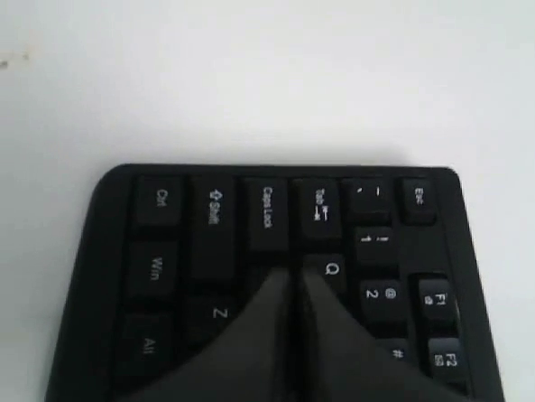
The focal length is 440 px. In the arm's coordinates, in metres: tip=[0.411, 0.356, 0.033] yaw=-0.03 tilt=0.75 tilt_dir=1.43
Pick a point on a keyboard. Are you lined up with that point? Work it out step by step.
Keyboard: pixel (181, 243)
Where the gripper would land if lowered straight down: (277, 337)
Error right in the image ≈ -0.036 m
Error up in the image ≈ 0.029 m
Image right, in the arm's axes = (cos(yaw), sin(yaw)) = (cos(-0.03), sin(-0.03)) = (1.000, -0.030)
Image up, in the arm's axes = (-sin(yaw), cos(yaw)) = (0.030, 1.000)
Move = error right × image right + error up × image up = -0.036 × (1.000, -0.030) + 0.029 × (0.030, 1.000) = (-0.035, 0.030) m
New position = tip + move = (0.411, 0.356) + (-0.035, 0.030) = (0.376, 0.386) m
Length of the move = √((-0.035)² + 0.030²) = 0.046 m
Lined up (within 0.02 m)? 0.046 ≥ 0.02, so no
